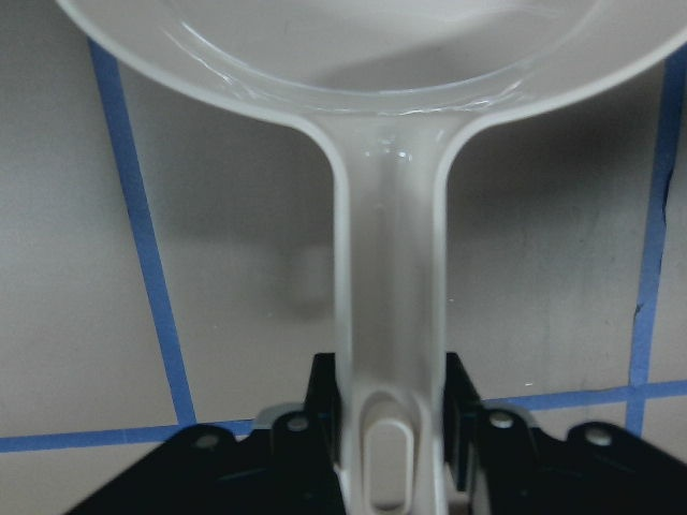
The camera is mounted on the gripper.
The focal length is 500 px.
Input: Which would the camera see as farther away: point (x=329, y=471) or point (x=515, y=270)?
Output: point (x=515, y=270)
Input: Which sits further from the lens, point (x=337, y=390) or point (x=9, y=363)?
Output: point (x=9, y=363)
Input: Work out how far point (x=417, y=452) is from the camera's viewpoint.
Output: about 15.0 cm
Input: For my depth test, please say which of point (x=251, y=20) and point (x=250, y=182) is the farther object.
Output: point (x=250, y=182)
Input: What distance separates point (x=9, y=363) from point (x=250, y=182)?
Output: about 15.5 cm
